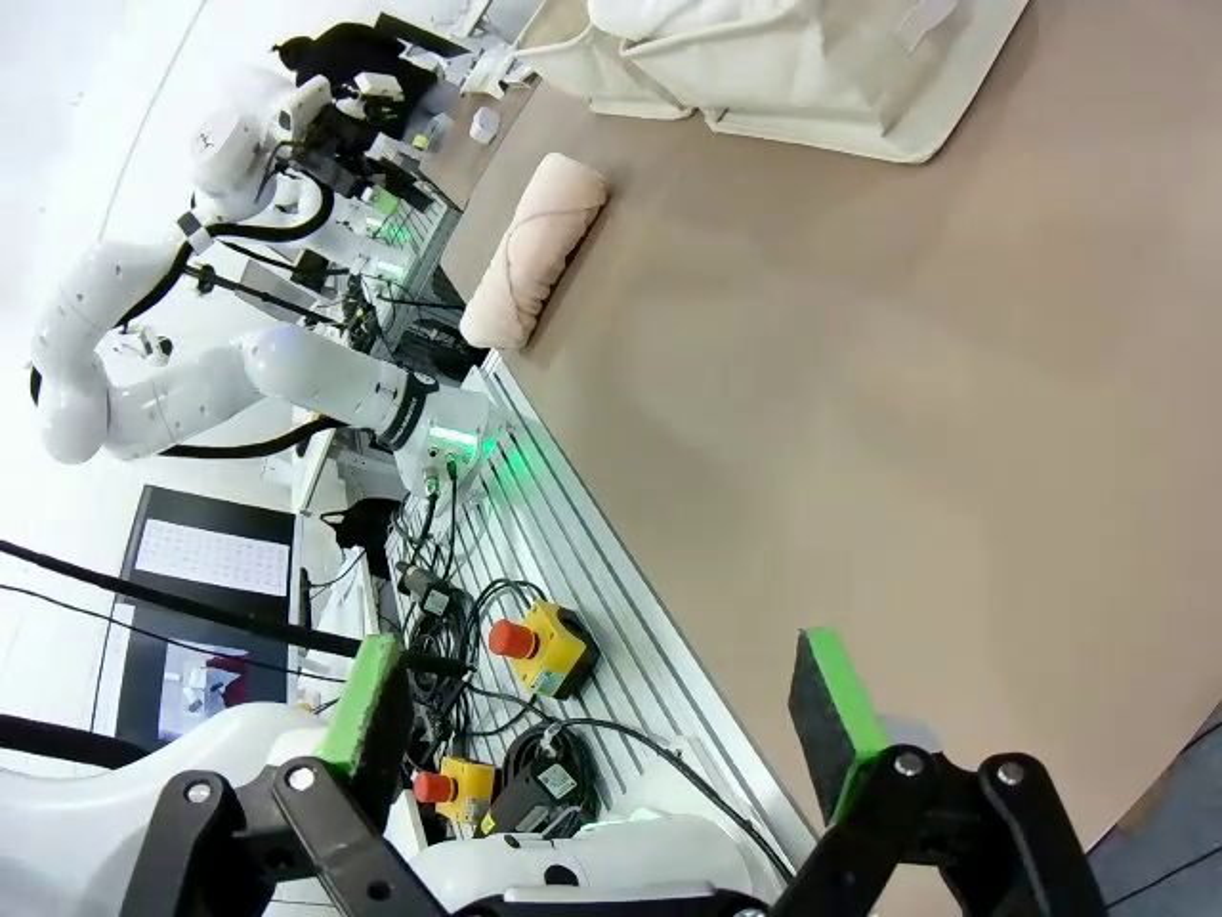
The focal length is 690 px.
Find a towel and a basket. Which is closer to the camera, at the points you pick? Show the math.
Towel: at (535, 249), depth: about 67.4 cm
Basket: at (802, 67), depth: about 34.3 cm
Comparison: 34.3 < 67.4
Closer to the camera: basket
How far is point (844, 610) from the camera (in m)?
0.337
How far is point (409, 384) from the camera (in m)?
1.020
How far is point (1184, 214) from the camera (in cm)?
23.2
